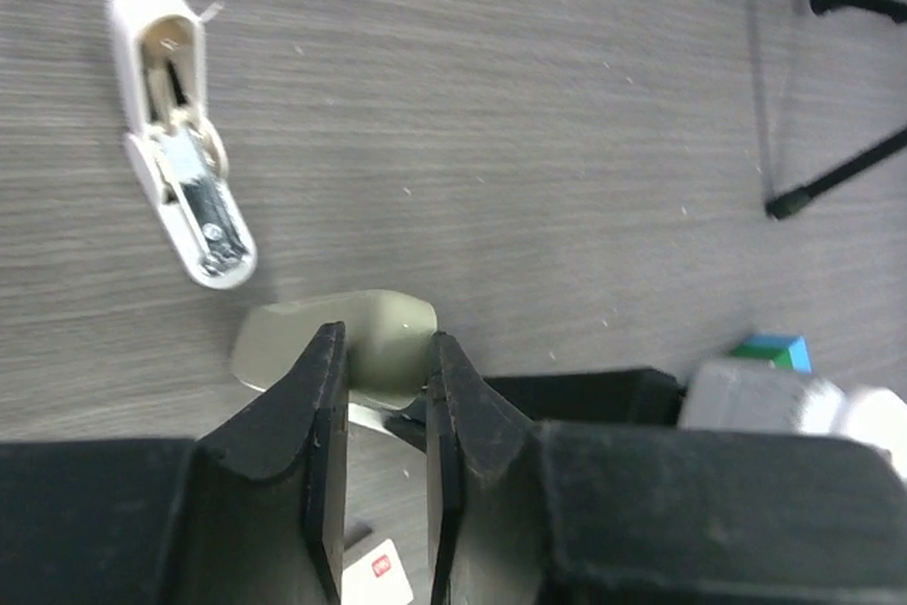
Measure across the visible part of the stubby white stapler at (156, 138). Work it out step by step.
Physical span ≈ 3.2 cm
Opposite edges: (124, 146), (212, 125)
Span in the image = √((212 − 124)² + (146 − 125)²) = 90 px
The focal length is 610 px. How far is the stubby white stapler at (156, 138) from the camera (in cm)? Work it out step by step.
Depth = focal length × physical span ÷ span in the image = 610 × 3.2 ÷ 90 = 21.7 cm
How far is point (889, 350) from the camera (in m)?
0.53
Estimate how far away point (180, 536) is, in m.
0.04
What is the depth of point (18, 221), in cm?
20.9
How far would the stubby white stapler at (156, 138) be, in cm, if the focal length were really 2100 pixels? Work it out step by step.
Depth = focal length × physical span ÷ span in the image = 2100 × 3.2 ÷ 90 = 74.7 cm
